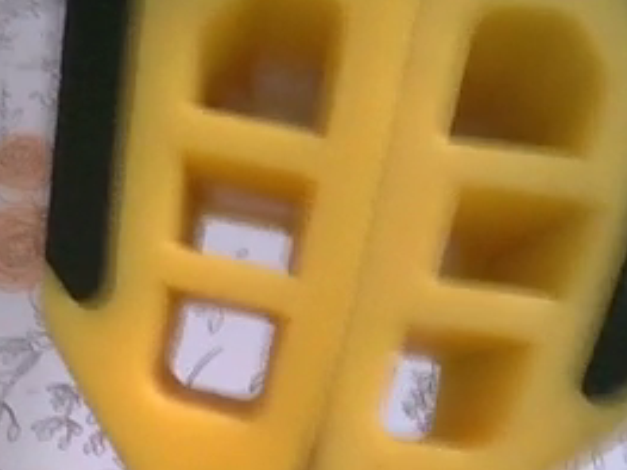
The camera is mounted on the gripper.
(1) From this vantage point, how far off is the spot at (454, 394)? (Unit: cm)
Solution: 8.9 centimetres
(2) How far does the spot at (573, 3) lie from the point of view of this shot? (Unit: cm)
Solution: 7.2 centimetres
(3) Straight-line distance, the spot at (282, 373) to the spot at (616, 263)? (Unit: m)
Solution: 0.027 metres
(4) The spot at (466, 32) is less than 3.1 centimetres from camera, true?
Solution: no
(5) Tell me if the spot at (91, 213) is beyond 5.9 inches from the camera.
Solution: no
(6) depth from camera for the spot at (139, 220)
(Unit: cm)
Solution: 7.4 centimetres
